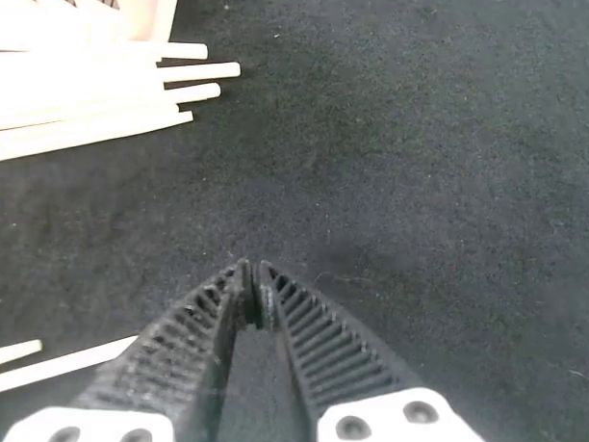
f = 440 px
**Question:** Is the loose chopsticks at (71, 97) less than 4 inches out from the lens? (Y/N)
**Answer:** N

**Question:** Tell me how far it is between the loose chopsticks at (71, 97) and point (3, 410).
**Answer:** about 4.8 inches

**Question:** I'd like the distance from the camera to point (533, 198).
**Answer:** about 7.5 inches

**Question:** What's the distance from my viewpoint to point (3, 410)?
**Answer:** about 6.0 inches

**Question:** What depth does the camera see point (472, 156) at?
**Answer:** about 7.7 inches

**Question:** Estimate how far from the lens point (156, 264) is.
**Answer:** about 6.8 inches

